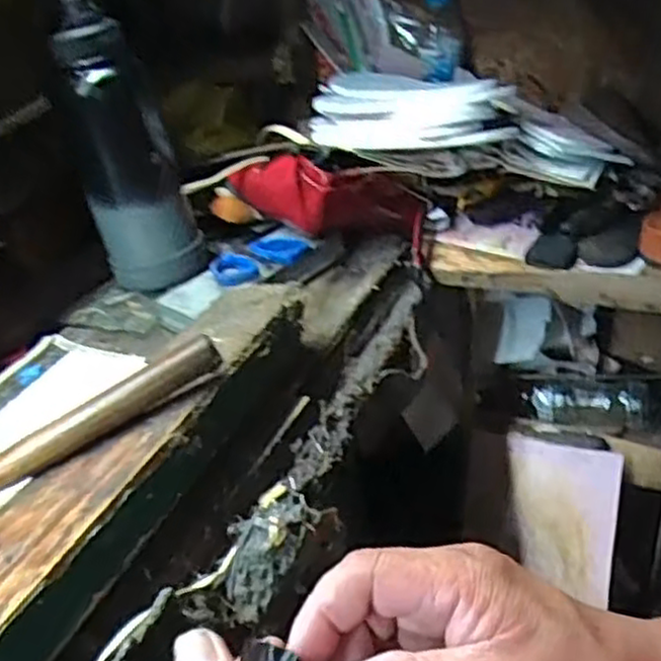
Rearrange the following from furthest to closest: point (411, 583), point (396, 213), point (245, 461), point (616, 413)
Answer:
1. point (616, 413)
2. point (396, 213)
3. point (245, 461)
4. point (411, 583)

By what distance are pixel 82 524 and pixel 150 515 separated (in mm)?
47

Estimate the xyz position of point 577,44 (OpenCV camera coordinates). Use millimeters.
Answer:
(279, -323, 844)

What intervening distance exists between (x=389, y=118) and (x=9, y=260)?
40.7 cm

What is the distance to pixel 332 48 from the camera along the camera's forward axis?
940mm

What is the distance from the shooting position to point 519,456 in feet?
2.755

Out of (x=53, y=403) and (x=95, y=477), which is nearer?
(x=95, y=477)

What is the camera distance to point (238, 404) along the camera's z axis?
1.774ft

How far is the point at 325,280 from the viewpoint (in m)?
0.715

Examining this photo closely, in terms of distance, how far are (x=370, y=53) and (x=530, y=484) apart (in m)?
0.549

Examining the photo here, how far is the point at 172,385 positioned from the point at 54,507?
0.100m

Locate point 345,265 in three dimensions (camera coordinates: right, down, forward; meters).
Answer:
(0.015, -0.063, 0.726)

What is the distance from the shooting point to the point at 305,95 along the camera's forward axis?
3.229ft

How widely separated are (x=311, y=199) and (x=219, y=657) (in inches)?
18.01

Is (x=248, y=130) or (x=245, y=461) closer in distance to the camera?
(x=245, y=461)

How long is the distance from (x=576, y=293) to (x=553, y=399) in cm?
23.9

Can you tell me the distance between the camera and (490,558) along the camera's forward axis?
27.5 centimetres

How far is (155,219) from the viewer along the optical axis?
69.6 centimetres

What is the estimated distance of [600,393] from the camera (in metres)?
0.868

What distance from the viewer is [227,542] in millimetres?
493

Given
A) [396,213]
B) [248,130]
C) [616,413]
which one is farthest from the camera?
[248,130]

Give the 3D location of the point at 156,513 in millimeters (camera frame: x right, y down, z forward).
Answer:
(-106, 112, 456)

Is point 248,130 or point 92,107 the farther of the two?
point 248,130
